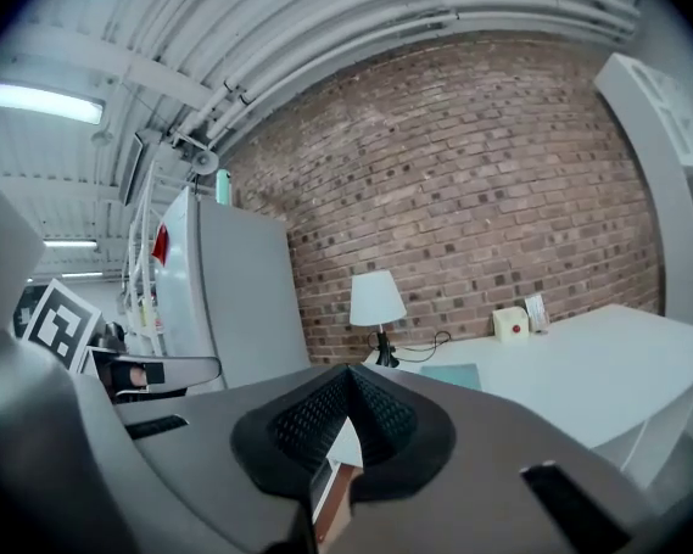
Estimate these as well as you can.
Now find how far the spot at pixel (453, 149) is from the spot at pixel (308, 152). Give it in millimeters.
Approx. 782 mm
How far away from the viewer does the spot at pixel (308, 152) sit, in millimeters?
Approx. 950 mm
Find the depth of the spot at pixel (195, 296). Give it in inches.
Approx. 19 in
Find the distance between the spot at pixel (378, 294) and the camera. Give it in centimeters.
Approx. 58 cm
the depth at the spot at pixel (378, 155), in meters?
Approx. 0.79 m
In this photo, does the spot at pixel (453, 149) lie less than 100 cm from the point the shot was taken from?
Yes
